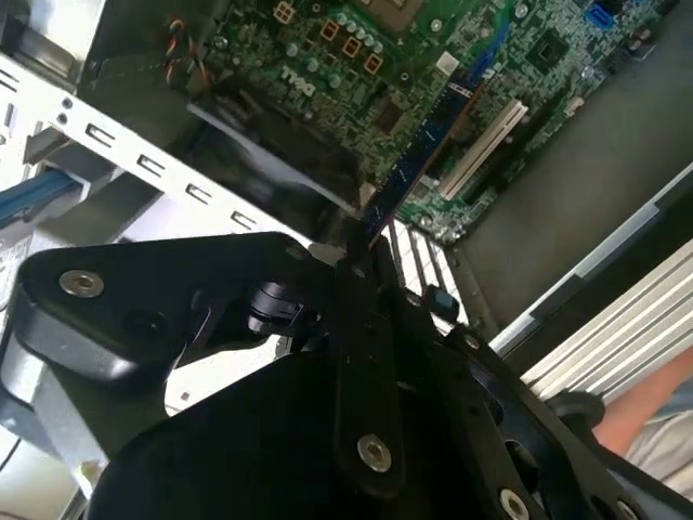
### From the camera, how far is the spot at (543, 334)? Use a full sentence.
Relative to the camera, the spot at (543, 334) sits at a depth of 22.5 cm.

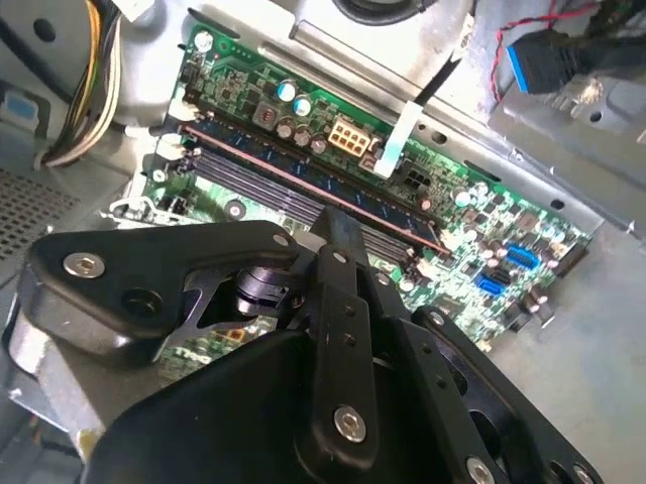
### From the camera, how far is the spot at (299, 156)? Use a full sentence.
Relative to the camera, the spot at (299, 156) sits at a depth of 19.8 cm.

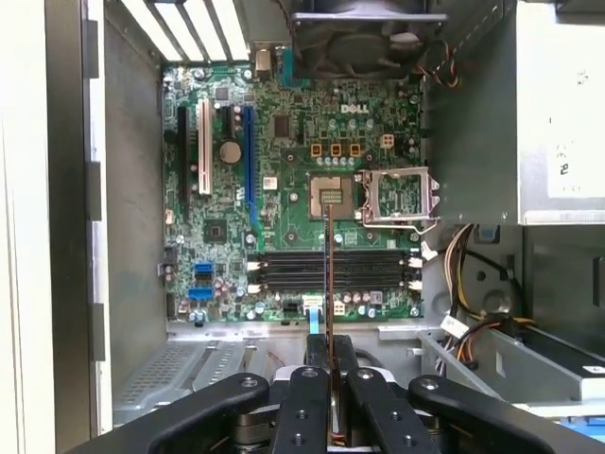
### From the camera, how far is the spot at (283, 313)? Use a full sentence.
Relative to the camera, the spot at (283, 313) sits at a depth of 35.7 cm.

